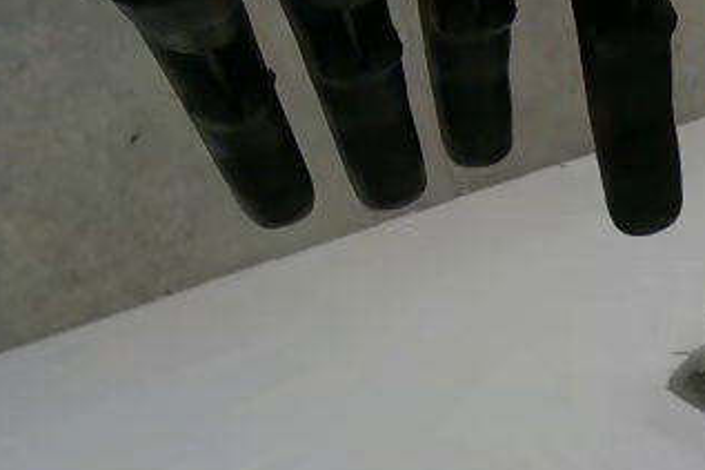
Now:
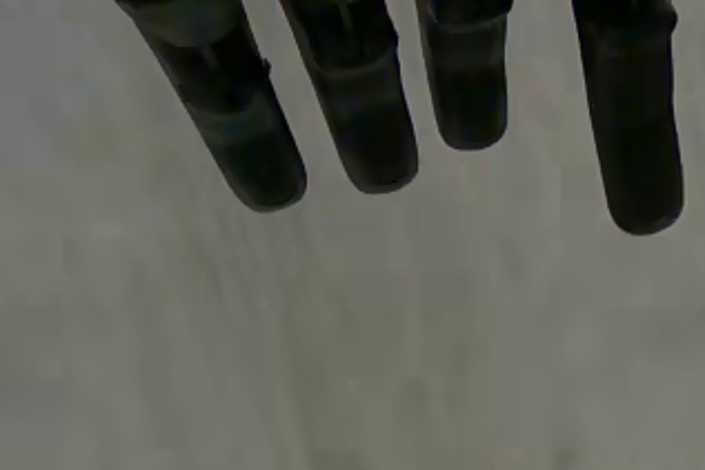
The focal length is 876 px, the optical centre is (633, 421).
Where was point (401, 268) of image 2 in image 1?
out of view
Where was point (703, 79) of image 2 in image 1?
out of view
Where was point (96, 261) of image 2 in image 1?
out of view
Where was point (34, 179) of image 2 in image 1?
out of view
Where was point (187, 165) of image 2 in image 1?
out of view
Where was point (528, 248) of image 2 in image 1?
out of view
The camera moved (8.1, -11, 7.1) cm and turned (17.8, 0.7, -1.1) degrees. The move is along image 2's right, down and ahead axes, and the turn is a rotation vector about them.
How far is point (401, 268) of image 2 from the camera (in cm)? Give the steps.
In image 1: out of view, so can't triangulate
Estimated depth ≈ 64.2 cm
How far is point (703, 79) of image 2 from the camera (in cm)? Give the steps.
In image 1: out of view, so can't triangulate
Estimated depth ≈ 78.0 cm
